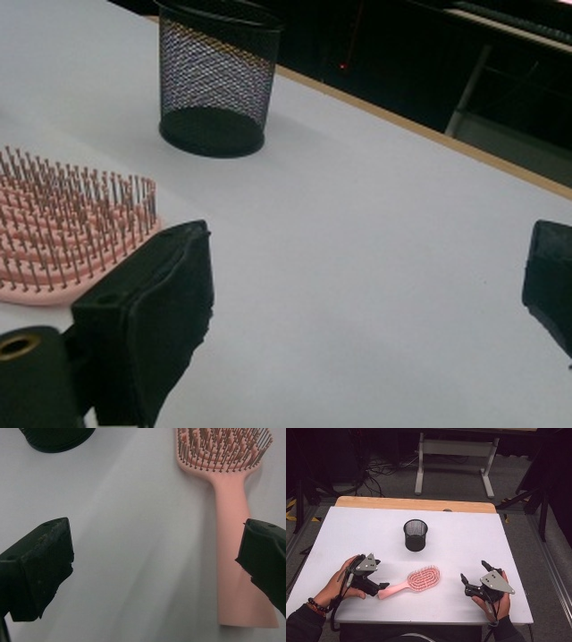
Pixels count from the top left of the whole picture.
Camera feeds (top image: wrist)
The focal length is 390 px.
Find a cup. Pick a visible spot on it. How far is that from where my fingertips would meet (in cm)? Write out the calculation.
Where the fingertips would meet: at (366, 236), depth ≈ 11.2 cm
Cup: at (217, 81), depth ≈ 26.1 cm
Ahead = object depth - fingertip depth = 26.1 - 11.2 = 14.9 cm
Right of the fingertips ≈ -8.8 cm
Down from the fingertips ≈ -9.6 cm
Distance = sqrt(ahead^2 + right^2 + down^2) = sqrt(14.9^2 + (-8.8)^2 + (-9.6)^2) = 19.8 cm
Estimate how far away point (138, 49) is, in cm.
44.9
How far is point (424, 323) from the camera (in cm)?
20.6
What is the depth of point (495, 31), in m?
0.986
